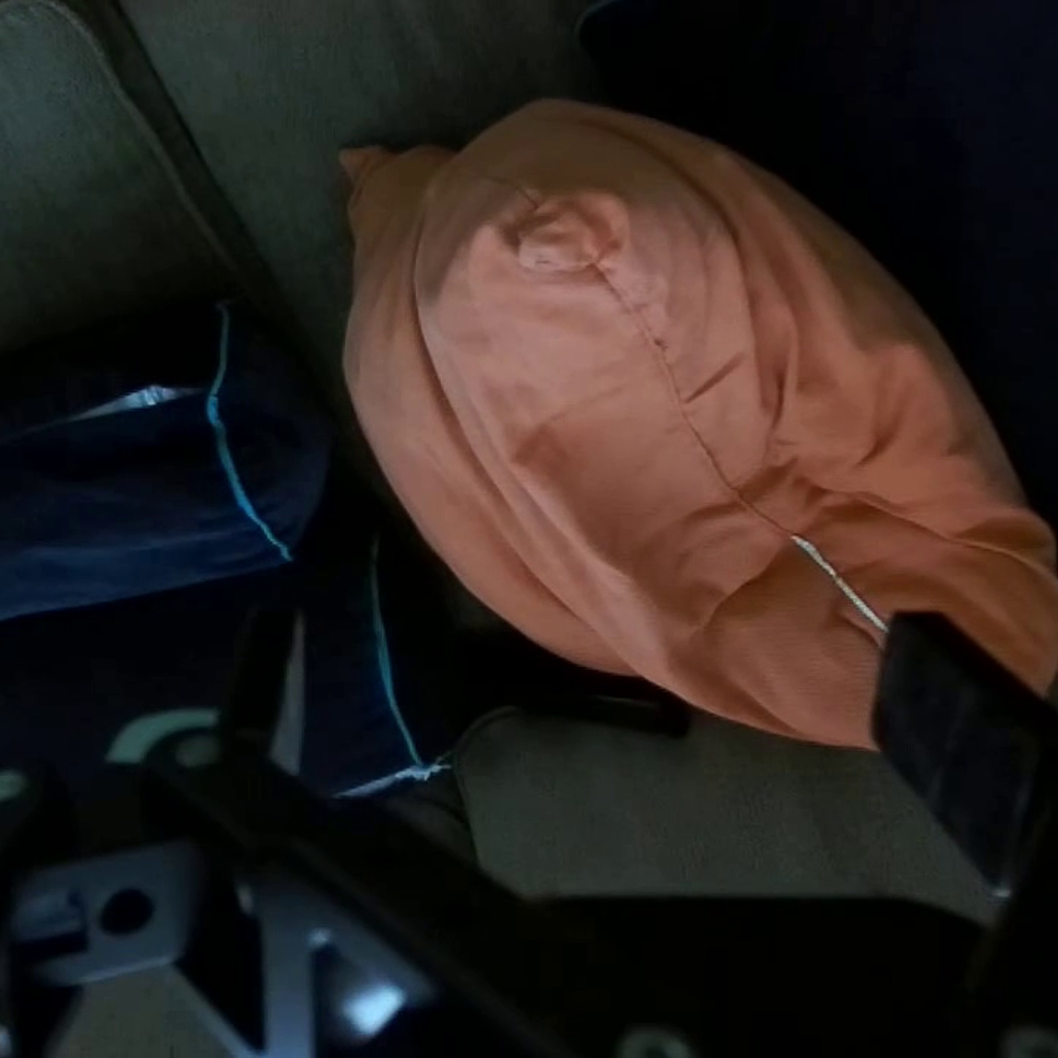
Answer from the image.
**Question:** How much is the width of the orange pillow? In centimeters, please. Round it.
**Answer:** 25 cm

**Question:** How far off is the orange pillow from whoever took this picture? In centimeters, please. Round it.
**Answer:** 49 cm

